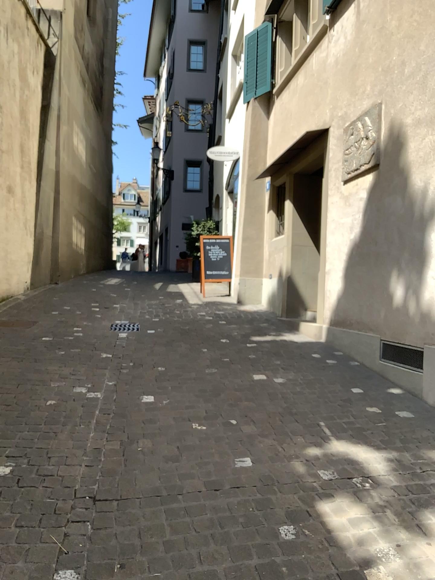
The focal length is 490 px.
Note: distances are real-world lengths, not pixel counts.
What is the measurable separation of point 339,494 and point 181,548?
34.2 inches

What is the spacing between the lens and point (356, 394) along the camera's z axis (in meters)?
3.81

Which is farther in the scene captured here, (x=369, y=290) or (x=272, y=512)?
(x=369, y=290)

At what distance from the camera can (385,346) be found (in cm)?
438

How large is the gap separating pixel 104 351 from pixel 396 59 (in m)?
3.84

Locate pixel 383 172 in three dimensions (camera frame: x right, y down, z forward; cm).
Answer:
(150, -106, 443)

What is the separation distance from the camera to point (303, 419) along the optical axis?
3320 millimetres

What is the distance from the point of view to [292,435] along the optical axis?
10.1 feet

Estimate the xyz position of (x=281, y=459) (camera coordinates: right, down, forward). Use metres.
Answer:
(0.35, 0.96, 2.73)

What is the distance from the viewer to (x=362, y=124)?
480cm

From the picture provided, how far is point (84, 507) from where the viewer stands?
2.22m

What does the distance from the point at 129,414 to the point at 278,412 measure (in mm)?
1043

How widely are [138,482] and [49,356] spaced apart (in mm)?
2464

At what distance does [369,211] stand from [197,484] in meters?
3.25

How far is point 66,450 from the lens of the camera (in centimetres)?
274

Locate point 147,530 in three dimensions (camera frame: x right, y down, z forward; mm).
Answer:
(-303, 1029, 2068)

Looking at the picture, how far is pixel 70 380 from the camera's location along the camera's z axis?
3922 mm

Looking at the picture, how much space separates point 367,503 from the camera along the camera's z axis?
91.1 inches

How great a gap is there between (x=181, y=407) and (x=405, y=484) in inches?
62.3
